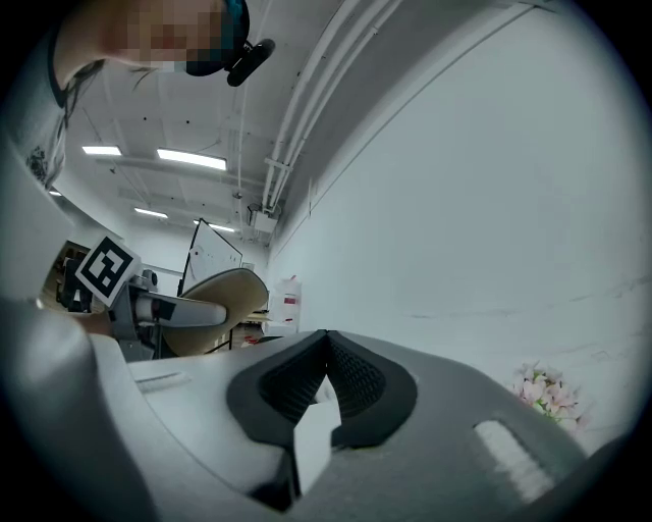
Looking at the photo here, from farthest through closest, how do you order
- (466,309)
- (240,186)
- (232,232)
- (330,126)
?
(232,232), (240,186), (330,126), (466,309)

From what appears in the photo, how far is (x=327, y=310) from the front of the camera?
100.5 centimetres

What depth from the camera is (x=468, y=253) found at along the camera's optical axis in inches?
13.84

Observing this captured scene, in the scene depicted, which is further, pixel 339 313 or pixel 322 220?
pixel 322 220

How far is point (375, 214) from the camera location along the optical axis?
2.468ft

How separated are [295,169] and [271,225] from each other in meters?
1.383

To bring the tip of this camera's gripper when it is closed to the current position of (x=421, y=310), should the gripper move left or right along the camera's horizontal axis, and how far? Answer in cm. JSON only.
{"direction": "right", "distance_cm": 32.0}

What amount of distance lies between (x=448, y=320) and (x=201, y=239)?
170.5cm

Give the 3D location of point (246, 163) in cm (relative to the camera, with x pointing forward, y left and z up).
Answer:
(245.7, 152.3, 177.5)

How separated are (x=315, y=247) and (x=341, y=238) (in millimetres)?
445

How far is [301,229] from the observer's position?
195.2 cm

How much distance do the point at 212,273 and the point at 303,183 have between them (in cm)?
185.2

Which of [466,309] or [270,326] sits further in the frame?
[270,326]

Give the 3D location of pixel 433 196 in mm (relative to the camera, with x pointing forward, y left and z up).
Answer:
(475, -387, 223)

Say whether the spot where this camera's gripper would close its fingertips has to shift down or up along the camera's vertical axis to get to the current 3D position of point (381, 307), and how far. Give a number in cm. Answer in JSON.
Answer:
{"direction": "down", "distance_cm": 15.5}

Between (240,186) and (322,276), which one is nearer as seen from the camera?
(322,276)

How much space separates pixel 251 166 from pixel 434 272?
3.293 m

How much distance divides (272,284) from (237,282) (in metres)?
3.287

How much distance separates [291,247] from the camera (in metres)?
2.253

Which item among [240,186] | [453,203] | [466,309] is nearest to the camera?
[466,309]

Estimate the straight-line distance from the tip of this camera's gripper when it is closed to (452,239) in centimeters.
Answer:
50.5

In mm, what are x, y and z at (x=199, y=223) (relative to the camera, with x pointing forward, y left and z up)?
(1099, 1104, 294)

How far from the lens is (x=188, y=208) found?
3371 mm

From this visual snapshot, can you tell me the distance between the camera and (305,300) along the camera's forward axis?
4.565 feet

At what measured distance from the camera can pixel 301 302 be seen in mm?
1488

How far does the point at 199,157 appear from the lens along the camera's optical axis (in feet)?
4.758

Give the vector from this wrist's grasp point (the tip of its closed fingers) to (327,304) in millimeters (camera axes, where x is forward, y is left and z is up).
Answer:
(915, -11, -262)
